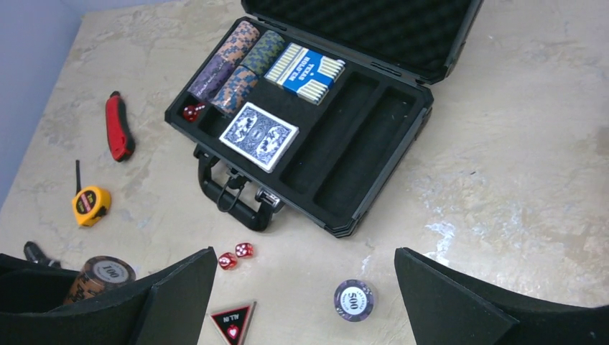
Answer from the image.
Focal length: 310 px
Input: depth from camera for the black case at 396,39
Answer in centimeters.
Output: 38.6 centimetres
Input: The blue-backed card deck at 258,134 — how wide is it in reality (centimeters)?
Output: 6.5 centimetres
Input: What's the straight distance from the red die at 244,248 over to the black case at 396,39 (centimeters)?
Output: 32.9 centimetres
